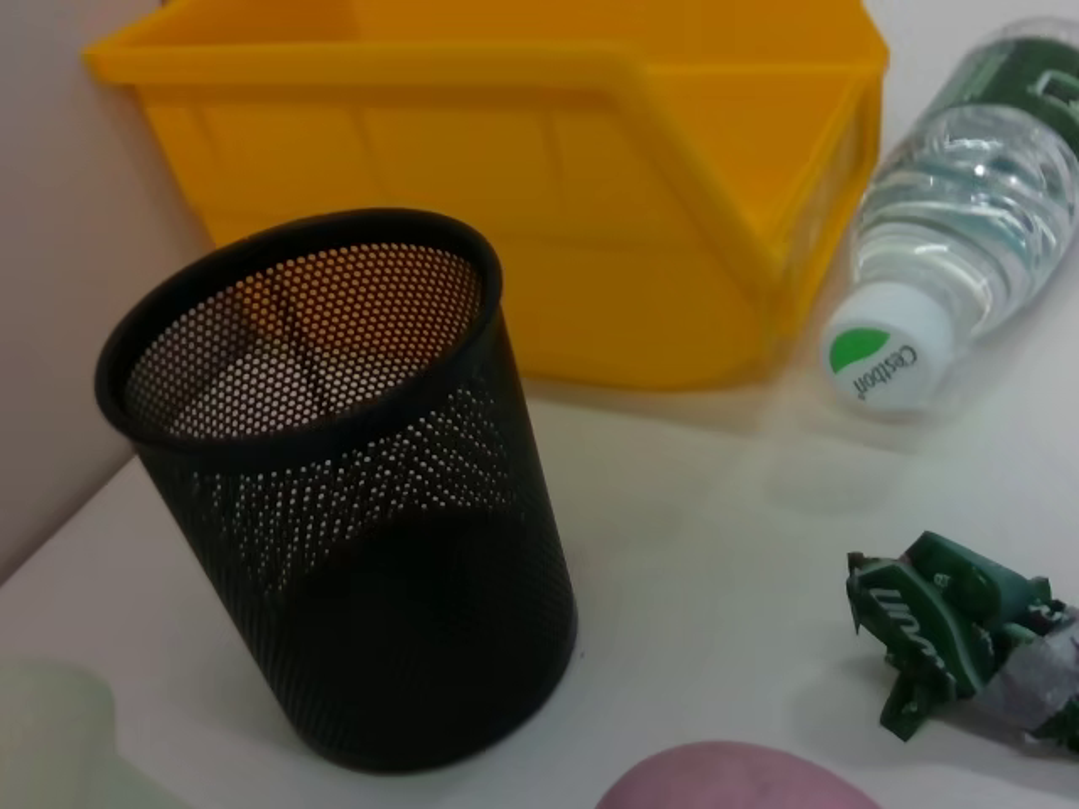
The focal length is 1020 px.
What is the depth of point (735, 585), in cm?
26.4
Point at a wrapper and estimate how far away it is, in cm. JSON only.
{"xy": [961, 648], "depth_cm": 21.1}
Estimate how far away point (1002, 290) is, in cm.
29.1
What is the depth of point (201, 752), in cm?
25.5
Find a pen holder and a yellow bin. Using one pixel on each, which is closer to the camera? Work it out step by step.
Pen holder: pixel (356, 558), depth ~ 20.0 cm
Yellow bin: pixel (508, 187), depth ~ 29.0 cm
Depths: 20.0 < 29.0
Closer: pen holder
